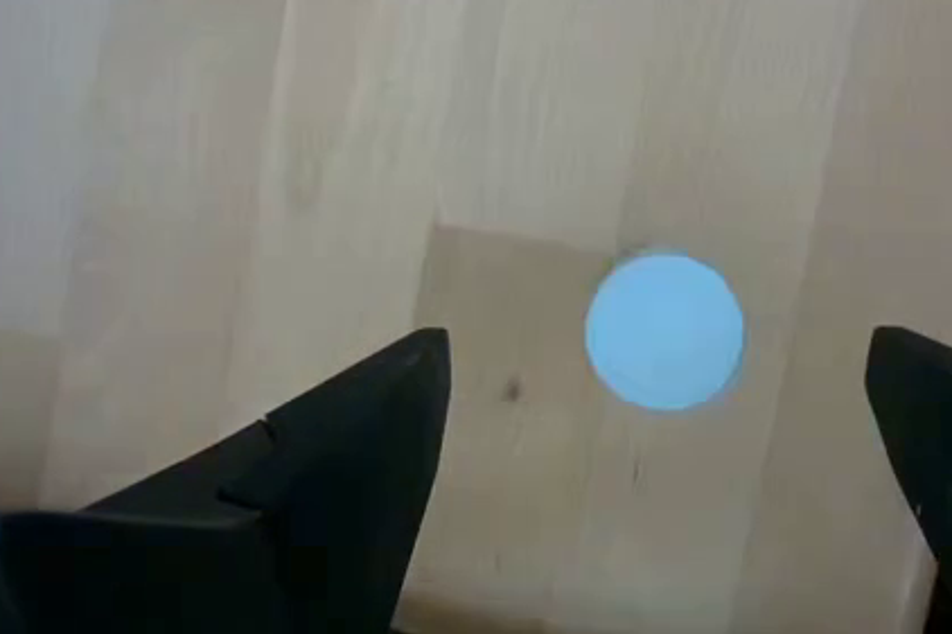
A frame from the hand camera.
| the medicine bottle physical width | 1 in |
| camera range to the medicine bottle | 5 in |
